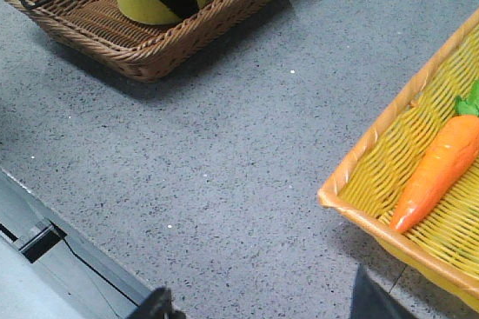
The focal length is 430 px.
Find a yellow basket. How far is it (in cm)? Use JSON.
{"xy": [474, 247], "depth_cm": 34.3}
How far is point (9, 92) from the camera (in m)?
0.474
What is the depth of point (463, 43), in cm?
41.7
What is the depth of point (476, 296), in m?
0.260
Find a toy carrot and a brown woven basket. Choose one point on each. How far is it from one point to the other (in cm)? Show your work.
Toy carrot: at (456, 145), depth ≈ 36.1 cm
Brown woven basket: at (143, 52), depth ≈ 40.8 cm
Difference in the image plane ≈ 29.0 cm
Depth difference = 40.8 - 36.1 = 4.7 cm
Total distance = sqrt(difference in the image plane^2 + depth difference^2) = sqrt(29.0^2 + 4.7^2) = 29.4 cm
